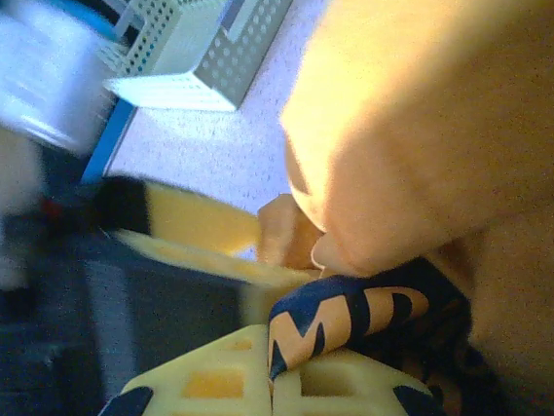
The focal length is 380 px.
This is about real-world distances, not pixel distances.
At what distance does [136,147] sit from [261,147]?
0.836 feet

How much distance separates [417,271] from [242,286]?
0.041 m

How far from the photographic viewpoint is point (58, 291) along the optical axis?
0.095 metres

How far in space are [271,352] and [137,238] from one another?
2.15 inches

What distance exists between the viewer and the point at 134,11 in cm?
60.6

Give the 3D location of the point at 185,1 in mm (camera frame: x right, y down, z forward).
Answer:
(-153, -345, 624)

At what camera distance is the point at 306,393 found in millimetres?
72

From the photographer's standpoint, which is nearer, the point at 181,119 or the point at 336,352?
the point at 336,352

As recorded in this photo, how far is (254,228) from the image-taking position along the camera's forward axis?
0.206 metres

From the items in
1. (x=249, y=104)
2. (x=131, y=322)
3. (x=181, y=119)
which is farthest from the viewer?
(x=181, y=119)

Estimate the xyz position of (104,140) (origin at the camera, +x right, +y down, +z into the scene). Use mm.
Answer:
(-313, -122, 679)

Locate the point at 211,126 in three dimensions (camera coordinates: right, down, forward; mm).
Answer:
(-83, -104, 482)

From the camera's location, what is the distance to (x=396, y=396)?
6.1 cm

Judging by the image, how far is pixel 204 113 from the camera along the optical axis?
50.2 centimetres

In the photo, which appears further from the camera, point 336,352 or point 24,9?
point 24,9

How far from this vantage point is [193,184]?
0.456 metres

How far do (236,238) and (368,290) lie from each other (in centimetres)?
13.2

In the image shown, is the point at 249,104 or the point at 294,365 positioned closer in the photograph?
the point at 294,365

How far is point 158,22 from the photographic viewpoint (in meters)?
0.637

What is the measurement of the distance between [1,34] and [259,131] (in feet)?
1.073

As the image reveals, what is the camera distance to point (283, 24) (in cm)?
47.7

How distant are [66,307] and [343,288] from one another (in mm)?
69

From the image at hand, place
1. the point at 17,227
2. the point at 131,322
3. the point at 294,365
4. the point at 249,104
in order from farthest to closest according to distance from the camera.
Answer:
the point at 249,104
the point at 17,227
the point at 131,322
the point at 294,365
